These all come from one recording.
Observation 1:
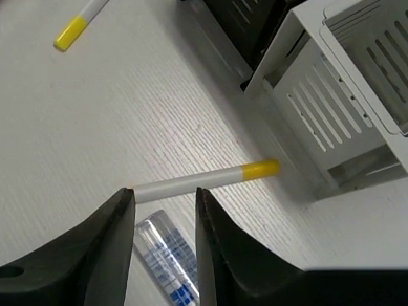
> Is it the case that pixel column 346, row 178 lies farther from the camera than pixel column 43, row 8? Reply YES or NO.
NO
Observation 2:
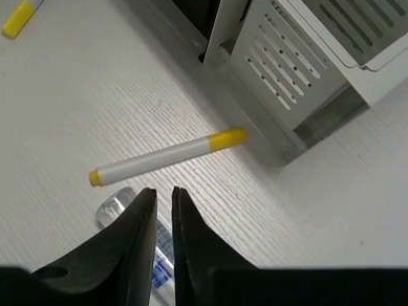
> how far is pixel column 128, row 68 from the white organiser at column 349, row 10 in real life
Best guess: 17.3 centimeters.
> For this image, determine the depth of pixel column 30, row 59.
Approximately 32.5 centimeters.
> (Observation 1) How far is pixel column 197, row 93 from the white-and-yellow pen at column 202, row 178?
7.4 centimeters or so.
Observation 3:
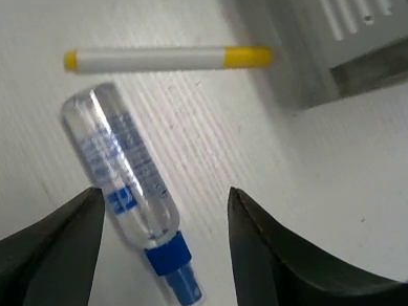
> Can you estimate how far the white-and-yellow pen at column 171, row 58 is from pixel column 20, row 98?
9.1 centimeters or so.
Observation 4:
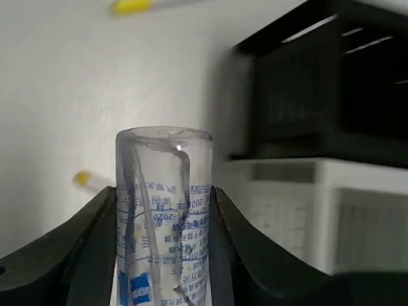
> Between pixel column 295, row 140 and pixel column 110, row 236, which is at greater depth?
Pixel column 295, row 140 is deeper.
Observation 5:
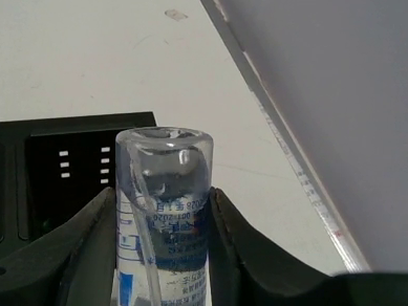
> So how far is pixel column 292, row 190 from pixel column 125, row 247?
Around 33.0 centimeters, point to point.
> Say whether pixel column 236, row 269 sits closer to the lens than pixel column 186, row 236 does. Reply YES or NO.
YES
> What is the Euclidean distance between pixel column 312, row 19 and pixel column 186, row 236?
Estimated: 38.1 centimeters.
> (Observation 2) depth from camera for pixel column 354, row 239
Its depth is about 31.9 centimeters.
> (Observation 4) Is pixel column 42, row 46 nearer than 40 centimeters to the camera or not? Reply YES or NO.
YES
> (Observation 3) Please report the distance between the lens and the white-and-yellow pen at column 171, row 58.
It's about 24.6 centimeters away.
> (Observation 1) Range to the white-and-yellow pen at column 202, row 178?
32.5 centimeters, roughly.
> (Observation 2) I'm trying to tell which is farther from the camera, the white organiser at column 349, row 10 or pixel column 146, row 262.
The white organiser at column 349, row 10 is more distant.
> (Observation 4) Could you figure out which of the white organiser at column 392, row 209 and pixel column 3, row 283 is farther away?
Probably the white organiser at column 392, row 209.
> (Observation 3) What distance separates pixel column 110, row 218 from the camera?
Maybe 23.7 centimeters.
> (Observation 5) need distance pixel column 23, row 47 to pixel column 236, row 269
Roughly 49.5 centimeters in a straight line.
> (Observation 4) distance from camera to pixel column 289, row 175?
Close to 29.9 centimeters.
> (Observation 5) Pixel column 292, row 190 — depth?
43.8 centimeters.
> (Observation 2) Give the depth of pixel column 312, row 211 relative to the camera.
Its depth is about 32.1 centimeters.
